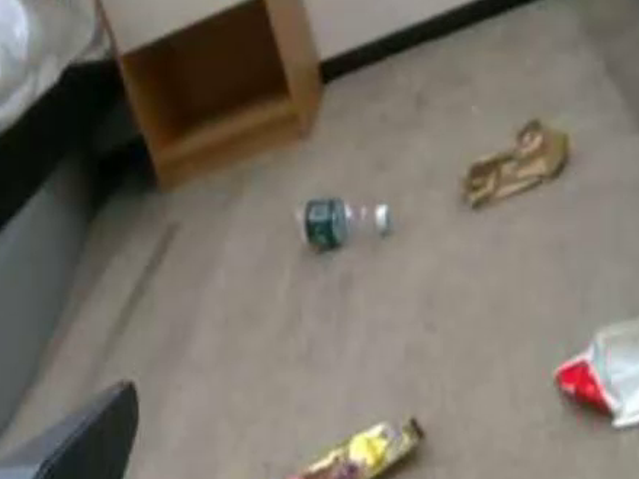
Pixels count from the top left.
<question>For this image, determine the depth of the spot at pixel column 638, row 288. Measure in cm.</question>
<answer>86.7</answer>
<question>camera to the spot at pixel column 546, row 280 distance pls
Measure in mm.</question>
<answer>952</answer>
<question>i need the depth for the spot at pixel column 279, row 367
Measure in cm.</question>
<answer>104.6</answer>
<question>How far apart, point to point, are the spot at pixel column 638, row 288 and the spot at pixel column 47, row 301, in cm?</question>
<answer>110.8</answer>
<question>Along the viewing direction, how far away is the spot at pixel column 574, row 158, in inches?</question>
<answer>46.5</answer>
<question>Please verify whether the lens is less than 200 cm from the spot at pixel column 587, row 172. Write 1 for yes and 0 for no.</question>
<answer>1</answer>
